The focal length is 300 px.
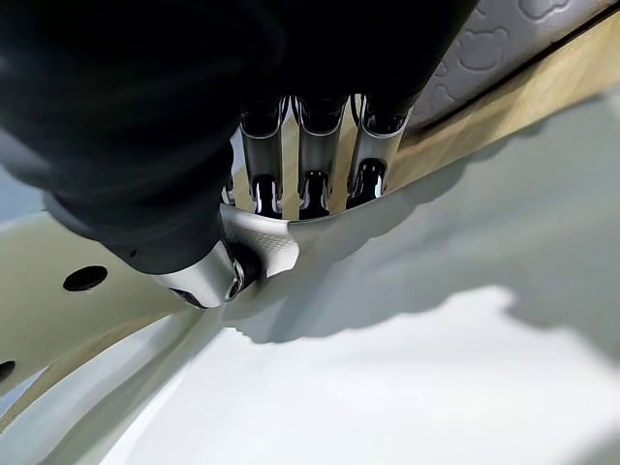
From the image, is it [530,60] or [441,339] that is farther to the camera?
[530,60]

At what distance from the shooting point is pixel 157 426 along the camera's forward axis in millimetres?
140

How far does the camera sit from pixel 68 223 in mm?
67

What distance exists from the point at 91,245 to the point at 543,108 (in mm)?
188

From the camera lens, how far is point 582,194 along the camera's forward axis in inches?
3.49

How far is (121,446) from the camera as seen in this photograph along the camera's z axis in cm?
14.8

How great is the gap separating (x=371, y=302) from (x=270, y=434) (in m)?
0.055

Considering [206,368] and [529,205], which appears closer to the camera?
[529,205]

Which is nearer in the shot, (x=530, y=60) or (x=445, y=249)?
(x=445, y=249)

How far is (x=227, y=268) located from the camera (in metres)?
0.109

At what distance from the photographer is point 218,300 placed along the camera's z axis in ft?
0.384

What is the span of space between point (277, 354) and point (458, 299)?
6.6 cm

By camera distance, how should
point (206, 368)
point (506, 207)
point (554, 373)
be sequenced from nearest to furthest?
1. point (554, 373)
2. point (506, 207)
3. point (206, 368)

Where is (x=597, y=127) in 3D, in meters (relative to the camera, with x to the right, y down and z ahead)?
(0.094, -0.038, 0.094)

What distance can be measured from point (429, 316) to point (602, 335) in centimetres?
3.8

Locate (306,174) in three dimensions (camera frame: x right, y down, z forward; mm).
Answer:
(5, -33, 139)

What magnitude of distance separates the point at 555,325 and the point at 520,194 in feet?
0.145

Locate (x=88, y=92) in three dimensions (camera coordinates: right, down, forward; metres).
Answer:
(-0.029, -0.021, 0.042)

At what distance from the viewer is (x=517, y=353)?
0.254 feet

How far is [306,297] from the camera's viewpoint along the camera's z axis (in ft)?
0.398

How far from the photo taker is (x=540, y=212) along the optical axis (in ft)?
0.305

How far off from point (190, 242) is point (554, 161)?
0.116 meters

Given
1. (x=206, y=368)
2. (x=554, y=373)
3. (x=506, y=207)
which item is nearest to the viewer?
(x=554, y=373)
